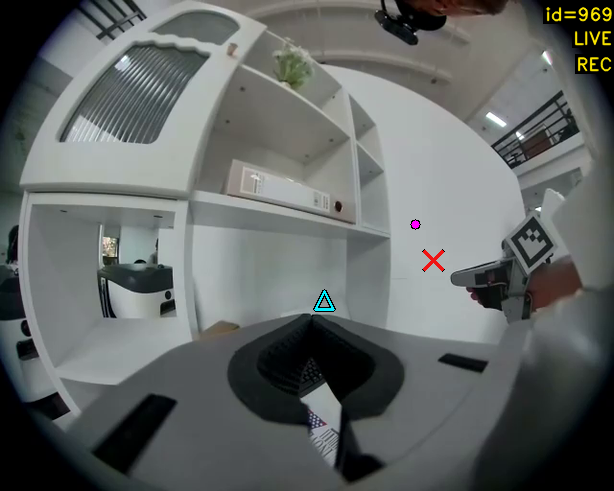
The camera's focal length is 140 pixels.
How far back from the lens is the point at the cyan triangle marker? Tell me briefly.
About 0.838 m.
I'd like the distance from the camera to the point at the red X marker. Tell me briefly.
It's about 0.739 m away.
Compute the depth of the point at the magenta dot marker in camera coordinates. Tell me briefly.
The depth is 0.781 m.
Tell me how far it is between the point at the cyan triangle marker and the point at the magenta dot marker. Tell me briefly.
My estimate is 0.739 m.
